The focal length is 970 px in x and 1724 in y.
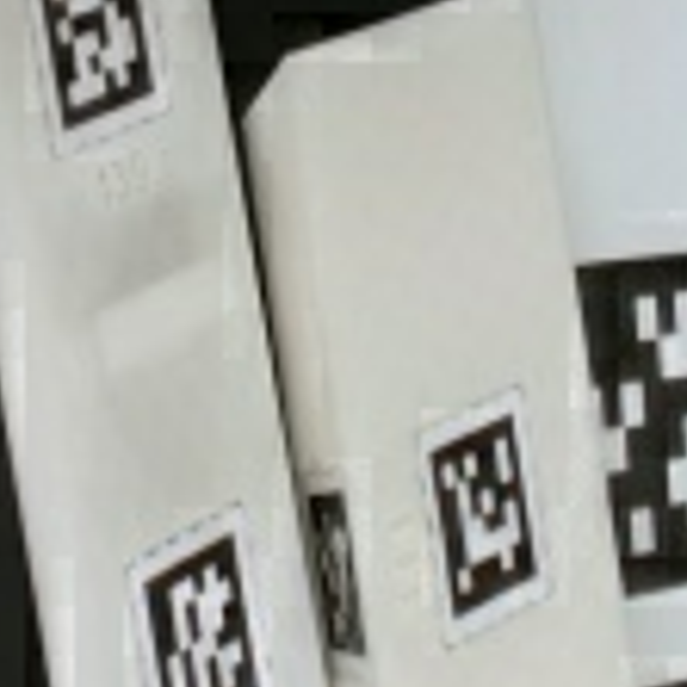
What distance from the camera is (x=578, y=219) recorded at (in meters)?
0.256

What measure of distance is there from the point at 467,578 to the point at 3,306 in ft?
0.326

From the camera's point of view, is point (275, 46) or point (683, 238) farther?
point (683, 238)

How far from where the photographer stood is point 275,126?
20.5 centimetres

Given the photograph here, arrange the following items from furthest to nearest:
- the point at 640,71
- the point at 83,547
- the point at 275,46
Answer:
1. the point at 640,71
2. the point at 275,46
3. the point at 83,547

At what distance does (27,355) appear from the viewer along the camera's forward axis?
19.1 cm

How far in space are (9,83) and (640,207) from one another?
6.30 inches

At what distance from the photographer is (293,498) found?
0.687 feet

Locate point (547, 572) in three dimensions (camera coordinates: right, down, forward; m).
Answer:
(0.043, 0.027, 0.211)

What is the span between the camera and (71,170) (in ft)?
0.645

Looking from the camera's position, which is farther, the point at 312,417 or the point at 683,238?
the point at 683,238

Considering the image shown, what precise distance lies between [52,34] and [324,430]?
7.2 centimetres

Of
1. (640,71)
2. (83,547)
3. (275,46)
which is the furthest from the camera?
(640,71)

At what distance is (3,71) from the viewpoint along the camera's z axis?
193mm

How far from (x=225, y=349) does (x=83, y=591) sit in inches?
1.62

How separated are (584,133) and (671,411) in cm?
4.6

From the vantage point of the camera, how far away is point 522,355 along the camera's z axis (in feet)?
0.697

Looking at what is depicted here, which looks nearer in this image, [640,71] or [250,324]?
[250,324]

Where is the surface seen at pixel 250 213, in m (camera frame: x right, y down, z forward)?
(-0.021, -0.017, 0.224)

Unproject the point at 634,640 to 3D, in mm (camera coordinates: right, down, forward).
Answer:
(72, 42, 254)

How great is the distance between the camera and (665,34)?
270mm

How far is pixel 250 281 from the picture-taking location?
20.9 cm

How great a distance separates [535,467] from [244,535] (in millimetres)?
62
